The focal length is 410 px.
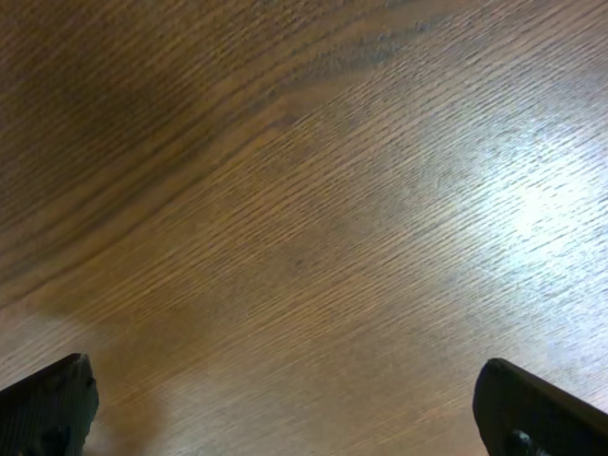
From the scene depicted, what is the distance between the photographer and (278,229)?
0.178 metres

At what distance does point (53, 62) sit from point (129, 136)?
36 mm

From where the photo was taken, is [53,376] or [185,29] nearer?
[53,376]

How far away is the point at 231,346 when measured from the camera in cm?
20.0

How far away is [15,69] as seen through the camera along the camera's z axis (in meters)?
0.145

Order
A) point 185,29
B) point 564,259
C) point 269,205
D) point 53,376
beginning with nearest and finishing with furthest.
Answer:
1. point 53,376
2. point 185,29
3. point 269,205
4. point 564,259

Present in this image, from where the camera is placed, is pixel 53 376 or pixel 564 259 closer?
pixel 53 376

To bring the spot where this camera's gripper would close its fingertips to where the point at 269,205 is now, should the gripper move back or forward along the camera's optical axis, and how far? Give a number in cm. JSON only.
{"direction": "forward", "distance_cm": 7.9}

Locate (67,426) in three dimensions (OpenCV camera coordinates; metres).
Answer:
(-0.048, 0.041, 0.081)

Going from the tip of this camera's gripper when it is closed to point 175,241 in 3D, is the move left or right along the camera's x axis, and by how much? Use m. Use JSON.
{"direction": "left", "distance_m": 0.051}

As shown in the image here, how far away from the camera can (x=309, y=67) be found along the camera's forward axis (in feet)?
0.505

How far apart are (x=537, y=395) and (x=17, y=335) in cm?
21.1

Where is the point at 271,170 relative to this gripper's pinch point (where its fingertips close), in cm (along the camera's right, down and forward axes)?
(-0.9, -5.8, 7.3)

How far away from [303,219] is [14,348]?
0.153m

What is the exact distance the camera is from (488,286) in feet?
0.655

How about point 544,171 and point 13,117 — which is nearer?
point 13,117

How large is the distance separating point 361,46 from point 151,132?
8.7cm

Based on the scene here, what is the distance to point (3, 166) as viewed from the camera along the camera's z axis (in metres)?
0.158

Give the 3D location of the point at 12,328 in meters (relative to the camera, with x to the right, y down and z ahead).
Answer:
(-0.138, 0.047, 0.186)

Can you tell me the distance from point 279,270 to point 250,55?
0.091 m

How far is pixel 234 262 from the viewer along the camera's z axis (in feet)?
0.599

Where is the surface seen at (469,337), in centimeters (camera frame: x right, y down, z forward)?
(8.3, 5.5, 21.0)

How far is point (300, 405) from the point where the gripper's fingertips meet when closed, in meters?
0.138

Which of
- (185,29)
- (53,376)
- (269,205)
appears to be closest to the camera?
(53,376)

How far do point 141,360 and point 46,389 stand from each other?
13.3 centimetres

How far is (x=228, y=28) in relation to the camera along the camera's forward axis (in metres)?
0.146

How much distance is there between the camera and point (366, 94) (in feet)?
0.524
